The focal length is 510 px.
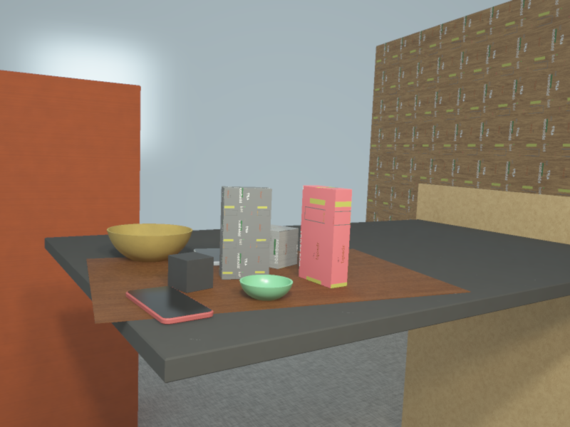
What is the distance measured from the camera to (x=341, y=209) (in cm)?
87.2

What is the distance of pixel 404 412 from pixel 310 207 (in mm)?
1489

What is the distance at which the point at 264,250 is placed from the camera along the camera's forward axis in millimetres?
924

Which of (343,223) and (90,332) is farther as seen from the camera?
(90,332)

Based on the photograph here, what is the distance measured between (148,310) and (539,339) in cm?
134.7

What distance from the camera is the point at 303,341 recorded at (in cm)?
66.0

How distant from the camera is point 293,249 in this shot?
1048mm

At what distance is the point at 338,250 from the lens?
0.879 meters

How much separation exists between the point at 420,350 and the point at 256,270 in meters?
1.297

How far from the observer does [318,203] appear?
2.946 feet

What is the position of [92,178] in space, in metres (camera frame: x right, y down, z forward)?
(-0.720, -0.130, 1.912)

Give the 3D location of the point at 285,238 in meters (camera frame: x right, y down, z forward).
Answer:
(0.001, 0.051, 1.021)

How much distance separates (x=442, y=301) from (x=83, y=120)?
1517mm

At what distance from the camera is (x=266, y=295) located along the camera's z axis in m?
0.771

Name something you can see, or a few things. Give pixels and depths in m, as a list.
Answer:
- bowl [266,282]: 0.841 m
- box [244,231]: 0.910 m

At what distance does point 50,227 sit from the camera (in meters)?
1.852

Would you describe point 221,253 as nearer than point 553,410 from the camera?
Yes

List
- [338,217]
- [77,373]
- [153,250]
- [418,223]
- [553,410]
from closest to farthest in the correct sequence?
[338,217] → [153,250] → [553,410] → [418,223] → [77,373]
